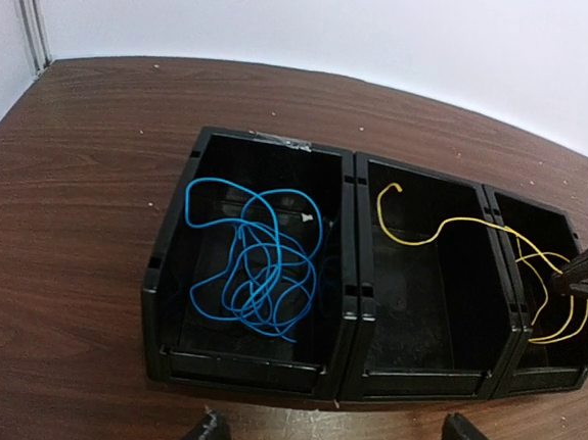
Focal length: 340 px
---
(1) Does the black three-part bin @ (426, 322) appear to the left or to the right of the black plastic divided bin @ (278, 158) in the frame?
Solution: right
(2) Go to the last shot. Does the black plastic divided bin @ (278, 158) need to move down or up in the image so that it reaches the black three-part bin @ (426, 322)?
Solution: down
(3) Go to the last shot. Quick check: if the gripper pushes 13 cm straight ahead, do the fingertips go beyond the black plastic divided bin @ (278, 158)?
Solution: no
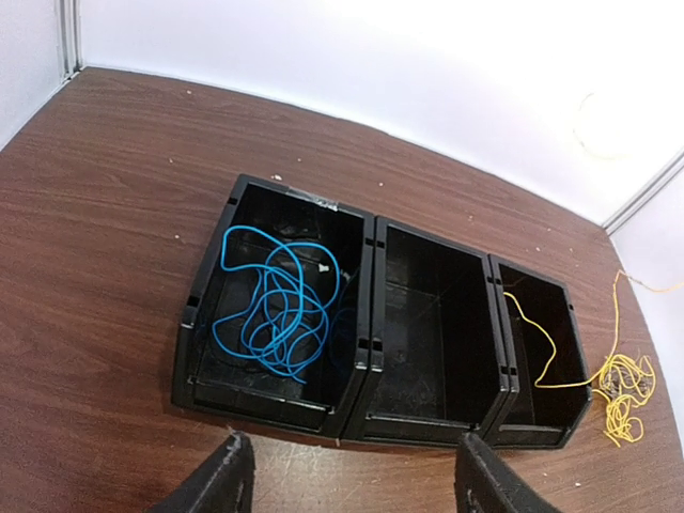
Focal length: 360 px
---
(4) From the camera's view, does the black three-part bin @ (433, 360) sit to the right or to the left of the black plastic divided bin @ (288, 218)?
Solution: right
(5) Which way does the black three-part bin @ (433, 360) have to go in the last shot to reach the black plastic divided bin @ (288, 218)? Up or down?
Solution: up
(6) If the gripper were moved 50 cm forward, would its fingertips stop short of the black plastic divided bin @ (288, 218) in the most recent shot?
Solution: no
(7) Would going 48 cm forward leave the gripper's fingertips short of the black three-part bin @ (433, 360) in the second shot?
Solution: no
